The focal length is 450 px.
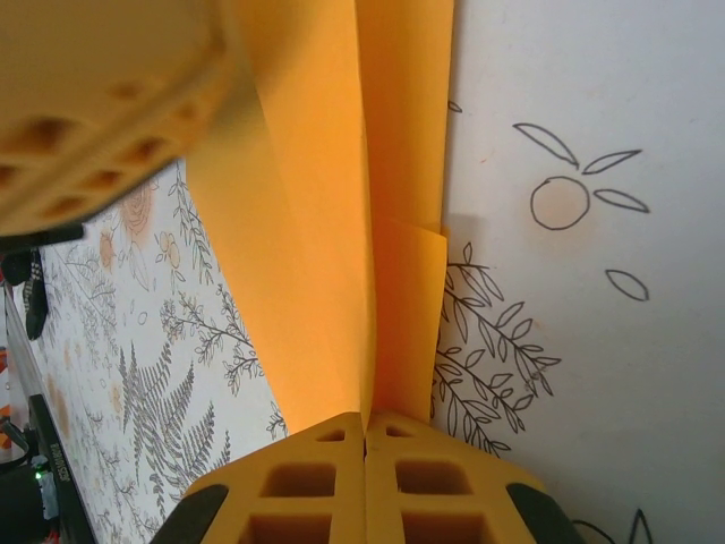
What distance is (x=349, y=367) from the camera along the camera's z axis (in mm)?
97

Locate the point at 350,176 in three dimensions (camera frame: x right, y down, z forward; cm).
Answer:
(-0.3, -1.8, 8.7)

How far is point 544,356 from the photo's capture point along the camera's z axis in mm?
69

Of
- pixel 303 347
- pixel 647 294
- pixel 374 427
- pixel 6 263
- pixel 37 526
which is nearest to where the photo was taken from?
pixel 647 294

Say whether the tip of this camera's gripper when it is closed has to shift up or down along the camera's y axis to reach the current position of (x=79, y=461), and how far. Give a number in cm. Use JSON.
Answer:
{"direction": "down", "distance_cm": 10.6}

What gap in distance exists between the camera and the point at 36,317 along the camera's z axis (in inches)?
14.62

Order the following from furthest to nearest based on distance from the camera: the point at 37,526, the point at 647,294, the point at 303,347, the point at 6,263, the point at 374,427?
the point at 6,263
the point at 37,526
the point at 303,347
the point at 374,427
the point at 647,294

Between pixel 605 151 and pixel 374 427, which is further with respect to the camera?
pixel 374 427

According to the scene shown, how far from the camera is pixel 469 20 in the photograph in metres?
0.072

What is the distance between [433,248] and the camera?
80 millimetres

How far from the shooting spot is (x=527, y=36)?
0.217 feet

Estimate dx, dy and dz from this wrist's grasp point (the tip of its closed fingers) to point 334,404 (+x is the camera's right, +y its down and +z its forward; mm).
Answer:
(-7, -3, 12)

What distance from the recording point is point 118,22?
0.191ft

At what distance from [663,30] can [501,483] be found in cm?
6.3

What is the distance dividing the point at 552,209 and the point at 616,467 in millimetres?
38

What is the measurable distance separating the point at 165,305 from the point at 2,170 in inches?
4.65

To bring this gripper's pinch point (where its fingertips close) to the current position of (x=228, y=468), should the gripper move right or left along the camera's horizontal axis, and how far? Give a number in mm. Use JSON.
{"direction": "left", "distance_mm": 22}

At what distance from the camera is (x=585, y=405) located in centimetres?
6.5

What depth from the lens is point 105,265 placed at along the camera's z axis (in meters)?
0.233

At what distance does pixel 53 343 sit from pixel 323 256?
0.359 metres

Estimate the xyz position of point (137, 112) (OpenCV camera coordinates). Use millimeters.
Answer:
(-35, -25, 69)

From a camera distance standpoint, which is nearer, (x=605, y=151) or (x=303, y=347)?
(x=605, y=151)

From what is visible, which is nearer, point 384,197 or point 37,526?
point 384,197

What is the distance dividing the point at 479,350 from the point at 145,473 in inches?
8.14

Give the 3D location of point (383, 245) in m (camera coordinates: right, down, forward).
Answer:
(0.004, -0.005, 0.086)

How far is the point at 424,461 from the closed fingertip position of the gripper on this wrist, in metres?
0.024

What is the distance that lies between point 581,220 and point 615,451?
0.033 metres
